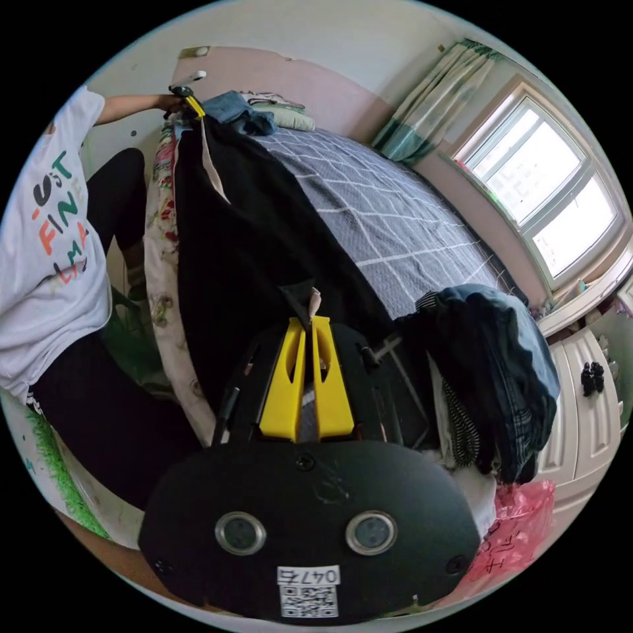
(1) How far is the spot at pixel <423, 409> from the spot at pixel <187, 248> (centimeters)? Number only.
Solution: 55.6
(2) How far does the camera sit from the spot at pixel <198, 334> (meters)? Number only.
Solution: 0.236
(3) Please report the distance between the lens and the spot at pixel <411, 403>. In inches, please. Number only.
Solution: 12.6
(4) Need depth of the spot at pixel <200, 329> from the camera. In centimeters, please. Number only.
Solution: 23.9
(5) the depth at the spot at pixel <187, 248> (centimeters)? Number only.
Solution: 27.0
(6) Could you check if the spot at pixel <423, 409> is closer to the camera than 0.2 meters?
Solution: no
